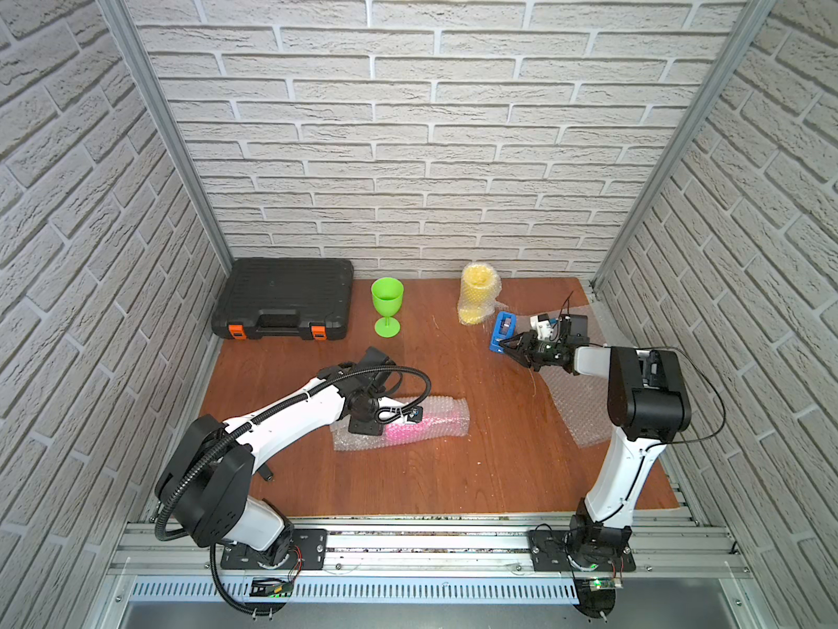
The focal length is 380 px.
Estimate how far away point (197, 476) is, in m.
0.405
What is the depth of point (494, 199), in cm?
104.7
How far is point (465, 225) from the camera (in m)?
1.112
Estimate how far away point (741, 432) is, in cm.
74.7
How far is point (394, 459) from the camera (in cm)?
87.4
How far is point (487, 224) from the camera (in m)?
1.109
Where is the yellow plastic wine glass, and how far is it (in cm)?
(478, 279), 105.3 cm
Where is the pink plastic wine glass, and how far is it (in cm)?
(430, 425), 82.8 cm
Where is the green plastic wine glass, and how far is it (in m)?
(387, 293), 1.033 m
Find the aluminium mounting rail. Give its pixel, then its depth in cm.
(383, 558), 74.9 cm
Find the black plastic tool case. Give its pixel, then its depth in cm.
(267, 296), 110.5 cm
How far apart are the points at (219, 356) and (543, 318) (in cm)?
88.0
